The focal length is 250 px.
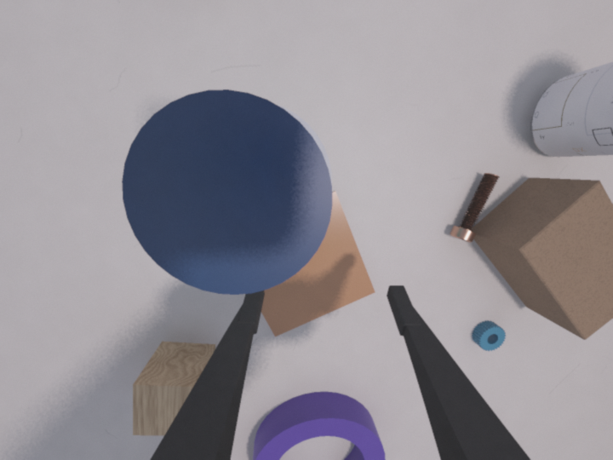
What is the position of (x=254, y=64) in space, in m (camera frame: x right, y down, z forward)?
(-0.031, -0.100, 0.151)

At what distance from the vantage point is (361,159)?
6.76 inches

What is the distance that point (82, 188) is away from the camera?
0.16m

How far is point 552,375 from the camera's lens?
0.24 m

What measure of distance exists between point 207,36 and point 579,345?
1.293 ft

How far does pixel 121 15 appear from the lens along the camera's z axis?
0.14m

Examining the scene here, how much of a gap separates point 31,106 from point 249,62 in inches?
5.04

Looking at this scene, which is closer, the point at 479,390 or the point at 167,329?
the point at 167,329

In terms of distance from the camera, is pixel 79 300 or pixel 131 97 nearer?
pixel 131 97

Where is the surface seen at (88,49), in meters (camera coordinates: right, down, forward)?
(-0.122, -0.101, 0.141)

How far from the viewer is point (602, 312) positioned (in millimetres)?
170

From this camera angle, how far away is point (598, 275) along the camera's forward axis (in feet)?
0.53

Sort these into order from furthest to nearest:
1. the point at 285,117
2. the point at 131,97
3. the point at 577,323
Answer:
1. the point at 577,323
2. the point at 131,97
3. the point at 285,117

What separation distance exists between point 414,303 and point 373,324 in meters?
0.04

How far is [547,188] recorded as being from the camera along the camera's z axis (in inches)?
6.62

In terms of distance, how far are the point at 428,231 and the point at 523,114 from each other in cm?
10.2

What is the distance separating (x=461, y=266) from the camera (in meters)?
0.20
